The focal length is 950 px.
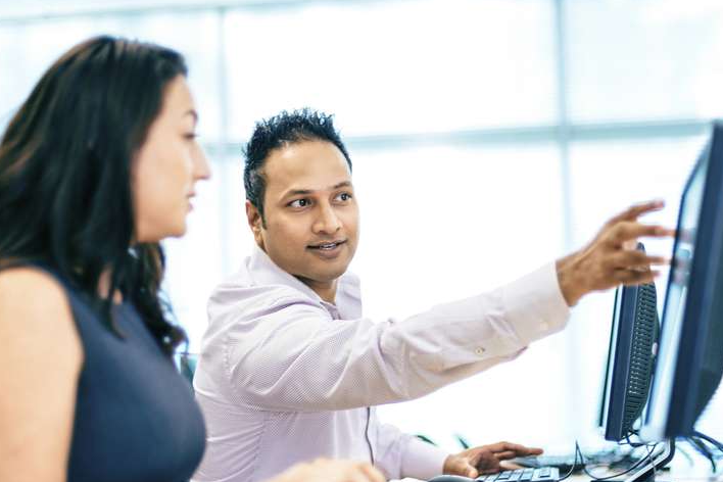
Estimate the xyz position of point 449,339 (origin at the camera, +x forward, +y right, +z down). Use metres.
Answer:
(1.48, 0.14, 0.15)

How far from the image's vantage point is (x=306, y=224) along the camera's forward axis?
2092mm

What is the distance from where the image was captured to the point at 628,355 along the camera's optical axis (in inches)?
73.2

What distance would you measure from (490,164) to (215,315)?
10.8 ft

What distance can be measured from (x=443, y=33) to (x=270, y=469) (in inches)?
141

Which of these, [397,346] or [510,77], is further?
[510,77]

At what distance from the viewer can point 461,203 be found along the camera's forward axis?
4978 millimetres

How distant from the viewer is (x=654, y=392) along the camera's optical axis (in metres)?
1.28

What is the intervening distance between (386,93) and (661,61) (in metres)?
1.41

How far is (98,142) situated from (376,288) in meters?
3.85

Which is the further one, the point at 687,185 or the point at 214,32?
the point at 214,32

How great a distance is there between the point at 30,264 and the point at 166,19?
14.6 feet

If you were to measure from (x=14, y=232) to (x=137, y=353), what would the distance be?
0.20 m

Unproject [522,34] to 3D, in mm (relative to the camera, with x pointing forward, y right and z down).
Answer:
(5032, 841, -1081)

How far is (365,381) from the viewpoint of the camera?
158 cm

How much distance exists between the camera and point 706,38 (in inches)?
193

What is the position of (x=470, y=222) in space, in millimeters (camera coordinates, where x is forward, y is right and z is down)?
(4957, 564, -97)

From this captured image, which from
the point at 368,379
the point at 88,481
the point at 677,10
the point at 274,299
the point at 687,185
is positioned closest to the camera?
the point at 88,481

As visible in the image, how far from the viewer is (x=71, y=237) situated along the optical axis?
3.70ft

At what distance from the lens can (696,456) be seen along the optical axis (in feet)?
12.1

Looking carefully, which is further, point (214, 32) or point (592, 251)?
point (214, 32)

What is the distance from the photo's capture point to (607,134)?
491cm

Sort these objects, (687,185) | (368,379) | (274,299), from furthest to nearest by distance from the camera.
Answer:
(274,299), (368,379), (687,185)
